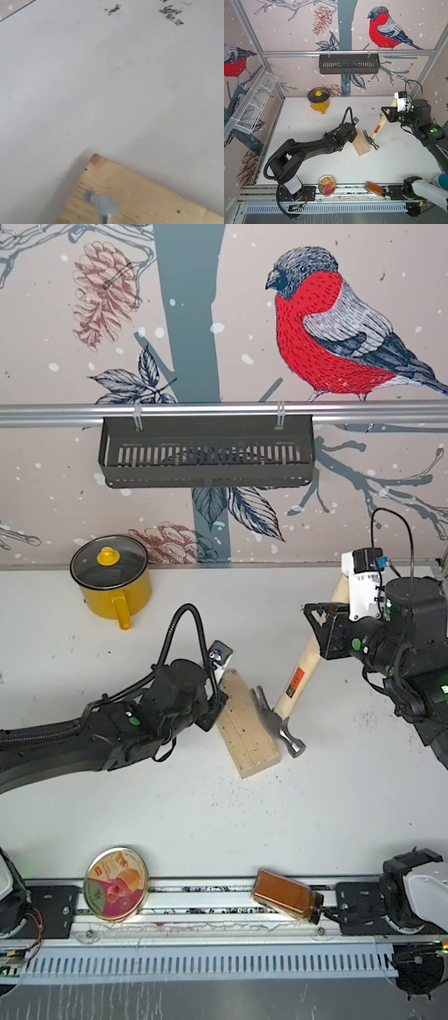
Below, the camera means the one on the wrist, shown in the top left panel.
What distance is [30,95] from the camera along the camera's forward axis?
30.1 cm

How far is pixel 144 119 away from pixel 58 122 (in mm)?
106

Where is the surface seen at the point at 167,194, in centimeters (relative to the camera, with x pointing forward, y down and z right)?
(17.4, 6.2, 4.4)

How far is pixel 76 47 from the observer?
0.339m

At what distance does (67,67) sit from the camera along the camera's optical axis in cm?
32.0

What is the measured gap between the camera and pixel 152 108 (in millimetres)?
265

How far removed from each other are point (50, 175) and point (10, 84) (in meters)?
0.155

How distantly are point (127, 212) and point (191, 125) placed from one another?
0.401ft

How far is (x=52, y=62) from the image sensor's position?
329 mm

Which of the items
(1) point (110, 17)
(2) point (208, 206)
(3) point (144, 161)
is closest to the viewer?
(2) point (208, 206)

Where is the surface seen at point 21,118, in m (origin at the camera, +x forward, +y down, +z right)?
(0.283, 0.008, -0.120)

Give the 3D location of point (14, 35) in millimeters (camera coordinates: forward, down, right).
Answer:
(376, -124, -169)

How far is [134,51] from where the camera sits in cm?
31.7

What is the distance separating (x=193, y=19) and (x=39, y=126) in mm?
262

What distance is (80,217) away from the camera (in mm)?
173

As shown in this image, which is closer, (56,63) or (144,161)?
(144,161)

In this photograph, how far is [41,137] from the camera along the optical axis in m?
0.264

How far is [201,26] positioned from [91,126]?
0.685ft

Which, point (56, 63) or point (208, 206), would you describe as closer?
point (208, 206)

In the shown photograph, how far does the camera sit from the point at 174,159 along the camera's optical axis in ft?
0.751

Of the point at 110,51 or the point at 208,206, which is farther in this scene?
the point at 110,51

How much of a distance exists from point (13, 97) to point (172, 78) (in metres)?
0.217

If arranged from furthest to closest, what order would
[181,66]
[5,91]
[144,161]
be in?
[5,91], [181,66], [144,161]
